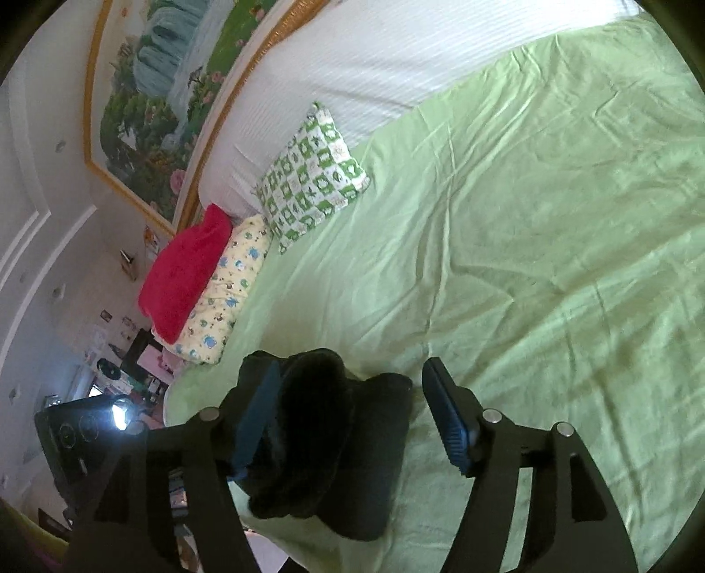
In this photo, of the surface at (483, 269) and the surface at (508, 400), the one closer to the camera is the surface at (508, 400).
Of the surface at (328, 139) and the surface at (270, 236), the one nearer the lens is the surface at (328, 139).
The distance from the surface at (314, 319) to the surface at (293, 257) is 28.0cm.
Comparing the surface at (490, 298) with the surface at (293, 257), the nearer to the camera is the surface at (490, 298).
